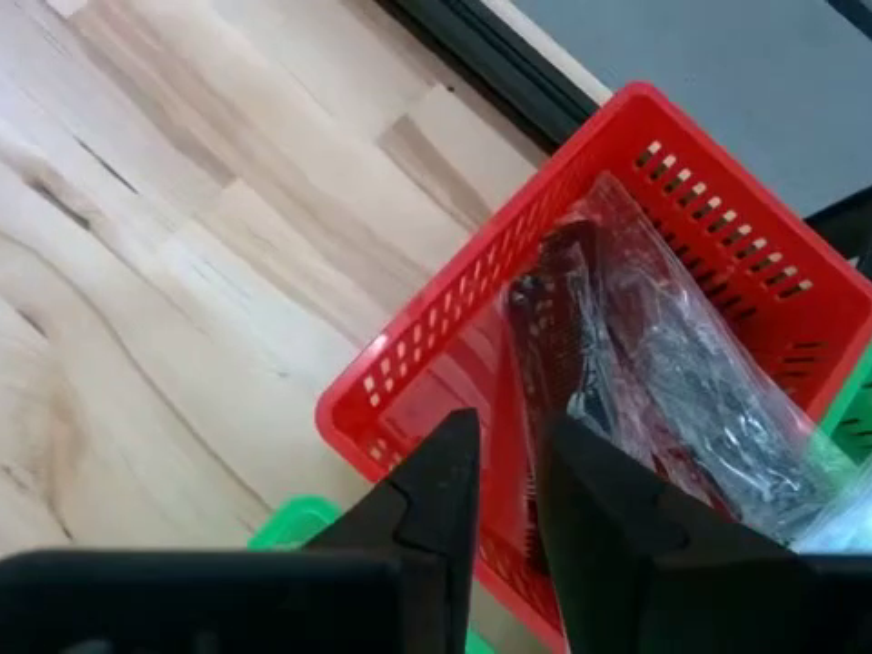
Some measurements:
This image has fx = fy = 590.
Is the dark wrapped toiletry at <651, 364> left or right of the robot hand? Format: JSON Answer: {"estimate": "right"}
